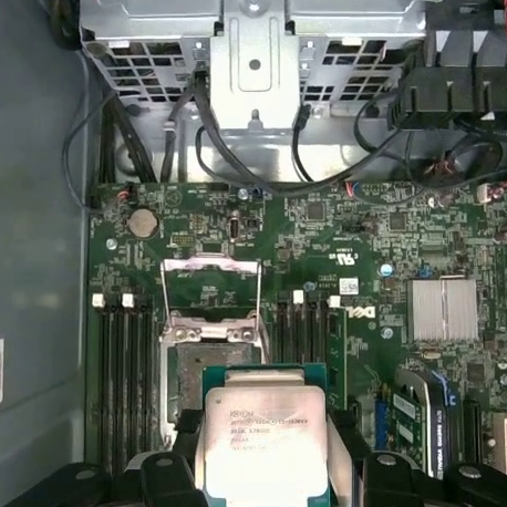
> Check whether the width of the finned silver heatsink located at (x=444, y=303) is under 10 centimetres. Return a boolean.
true
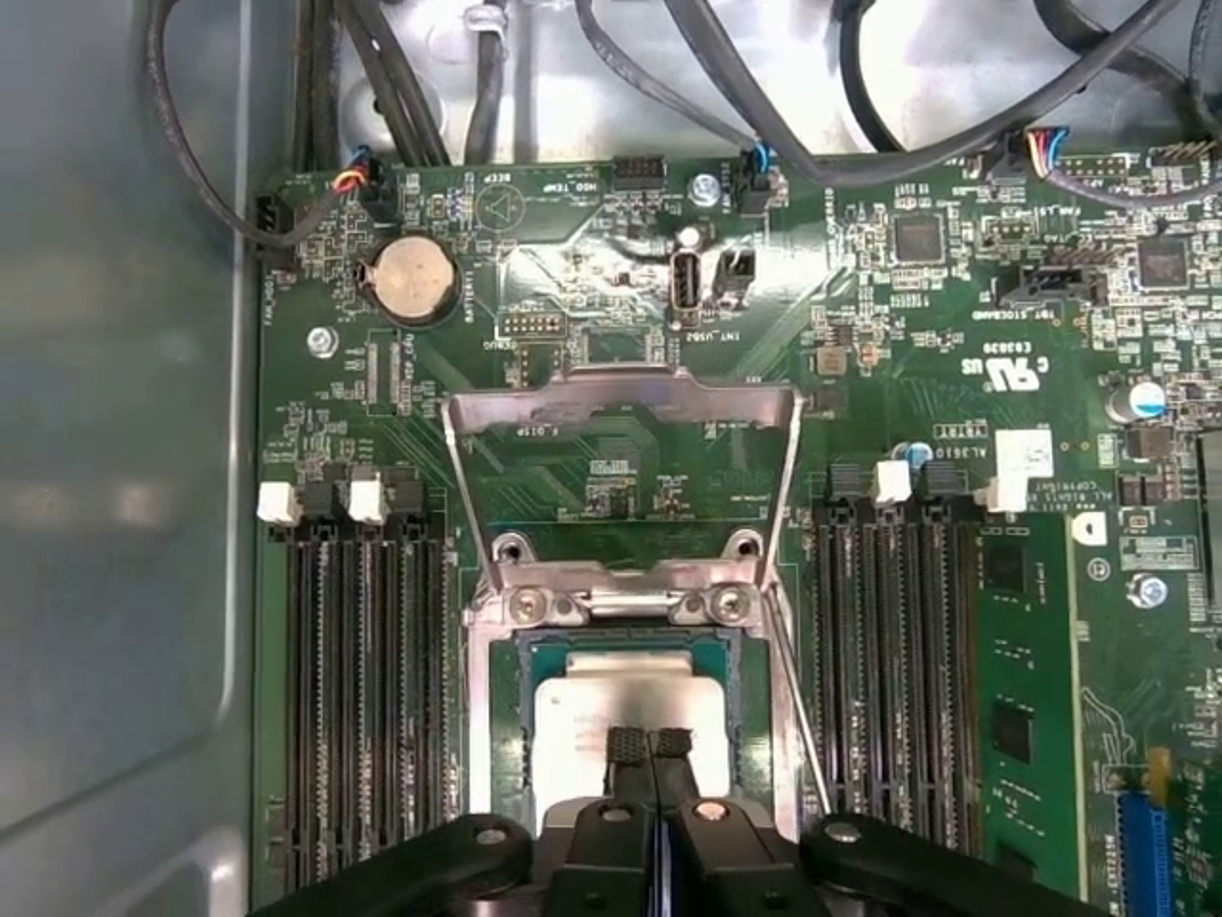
> Check whether the width of the chip located at (x=919, y=230) is under 3 centimetres. Return a boolean.
true
